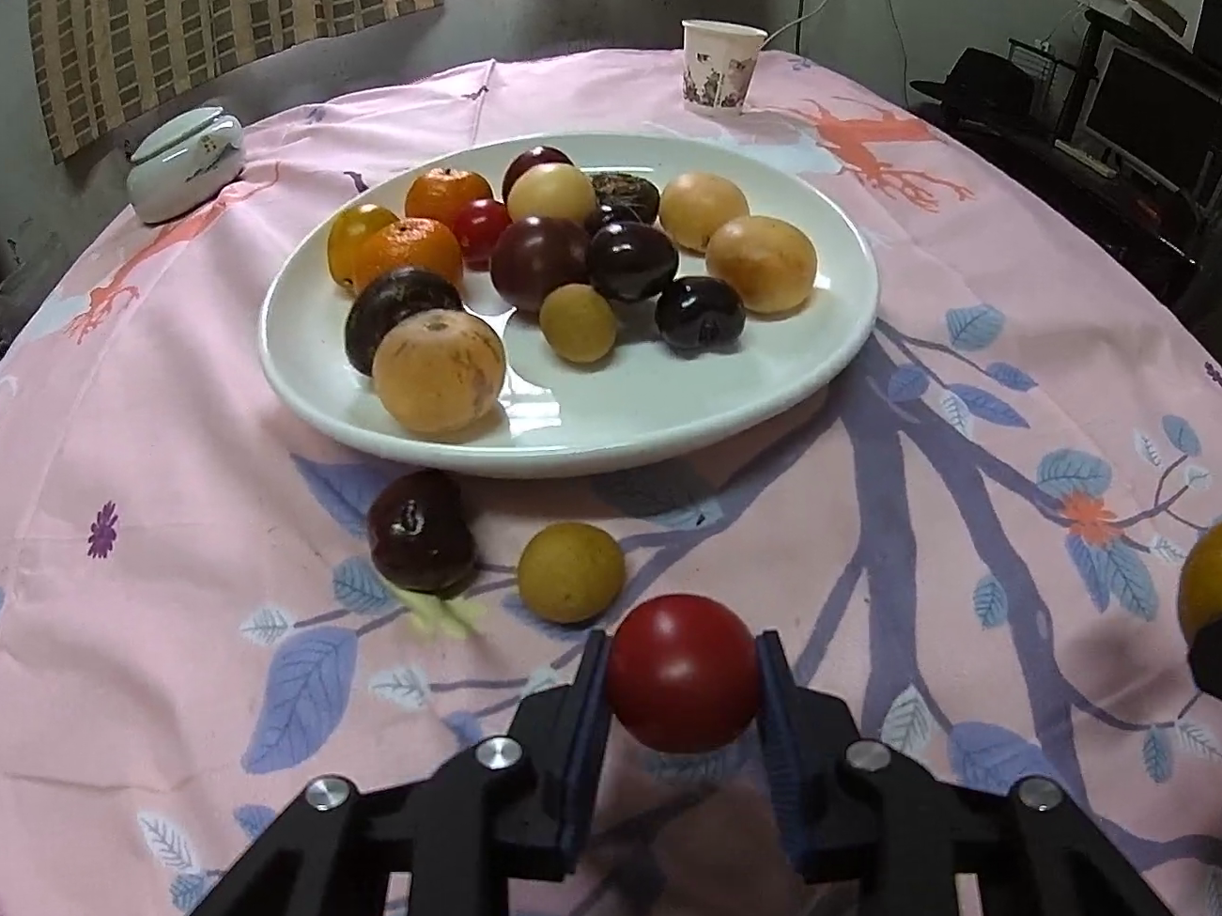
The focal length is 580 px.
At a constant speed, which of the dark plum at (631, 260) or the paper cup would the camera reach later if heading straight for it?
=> The paper cup.
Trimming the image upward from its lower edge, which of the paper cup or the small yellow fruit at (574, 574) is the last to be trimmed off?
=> The paper cup.
